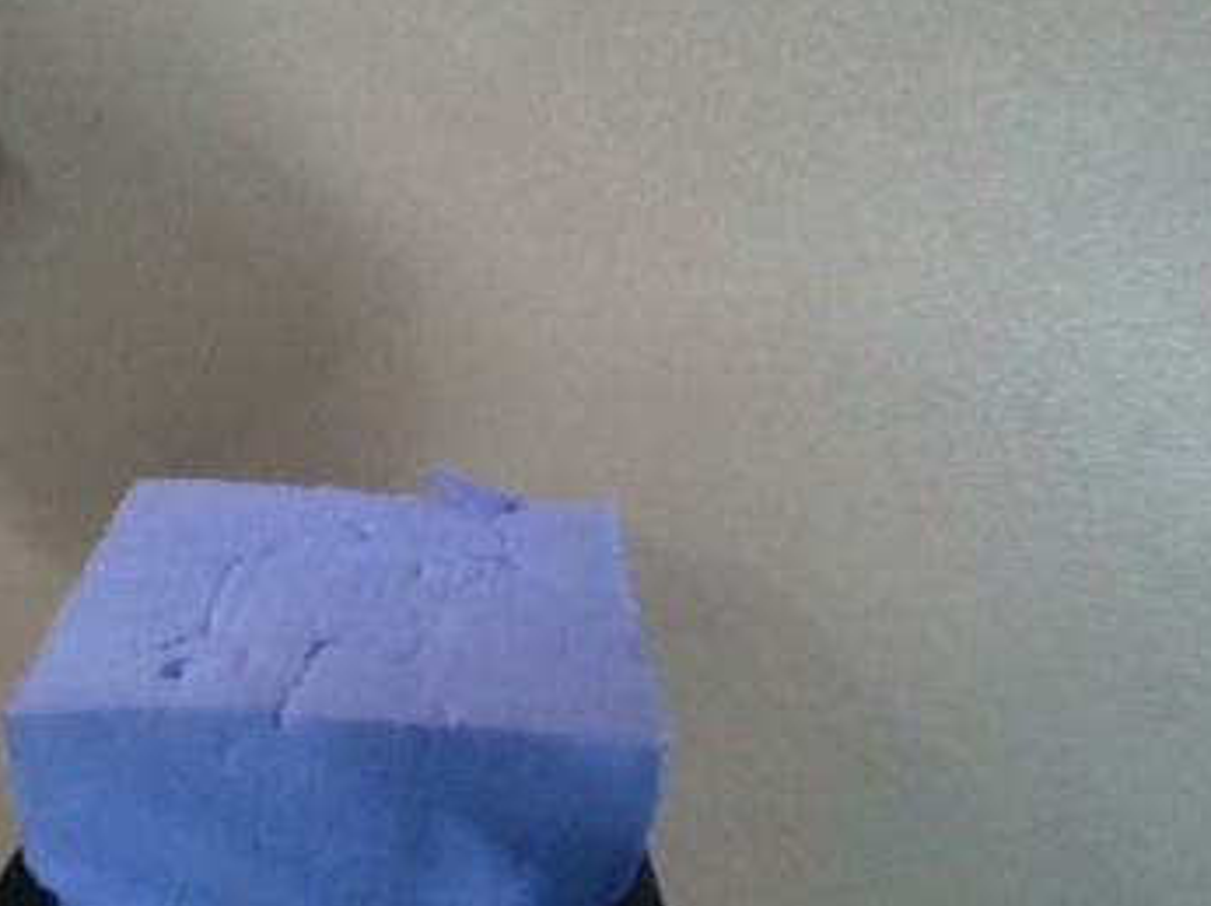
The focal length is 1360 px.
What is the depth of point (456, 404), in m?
0.243
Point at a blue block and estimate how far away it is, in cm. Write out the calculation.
Position in the image: (334, 739)
Edge pixels: (26, 846), (642, 846)
Span in the image = 642 - 26 = 616 px
Actual span ≈ 5.6 cm
Depth = focal length × actual span / span in the image = 1360 × 5.6 / 616 = 12.4 cm
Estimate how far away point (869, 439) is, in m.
0.236
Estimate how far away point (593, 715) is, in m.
0.122
